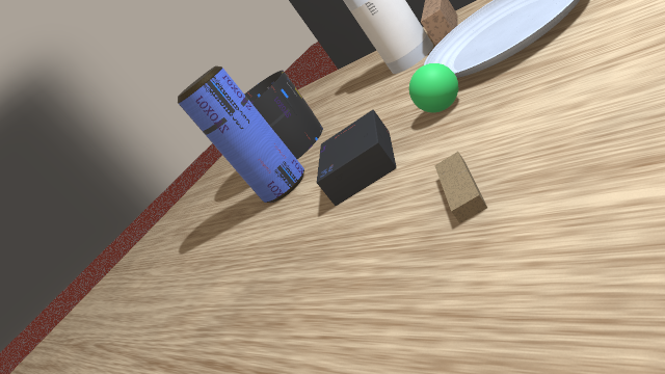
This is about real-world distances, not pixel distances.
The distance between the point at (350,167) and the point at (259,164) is 12.5 centimeters.
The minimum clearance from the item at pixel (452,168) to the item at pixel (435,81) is 8.8 centimeters.
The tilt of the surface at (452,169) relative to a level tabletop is 0°.
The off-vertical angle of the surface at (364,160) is 0°.
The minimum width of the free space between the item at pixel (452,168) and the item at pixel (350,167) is 6.0 centimeters.
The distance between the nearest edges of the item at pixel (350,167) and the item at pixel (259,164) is 4.5 centimeters.
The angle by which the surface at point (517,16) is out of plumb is 90°.
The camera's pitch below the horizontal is 20°.
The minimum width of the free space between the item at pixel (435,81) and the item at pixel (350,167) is 3.4 centimeters.
